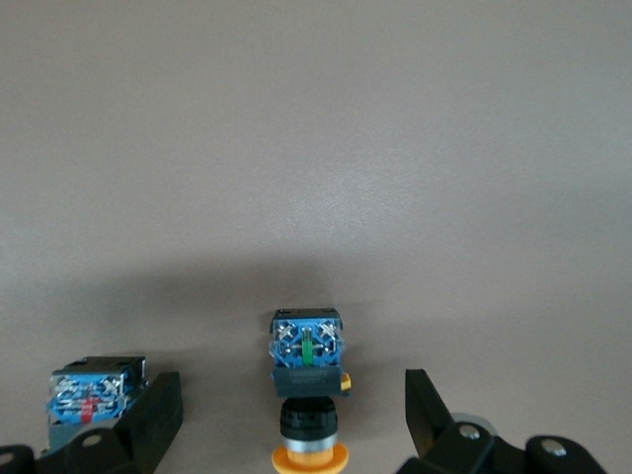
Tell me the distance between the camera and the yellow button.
around 7.3 in
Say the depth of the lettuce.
no lettuce in view
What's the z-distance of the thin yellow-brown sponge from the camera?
no thin yellow-brown sponge visible
